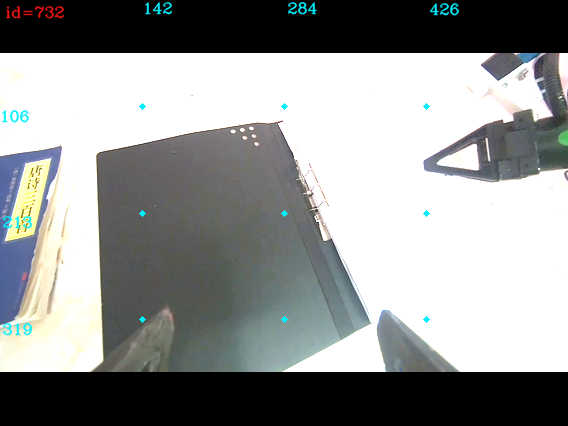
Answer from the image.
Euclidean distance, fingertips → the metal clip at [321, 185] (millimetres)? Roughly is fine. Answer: roughly 223 millimetres
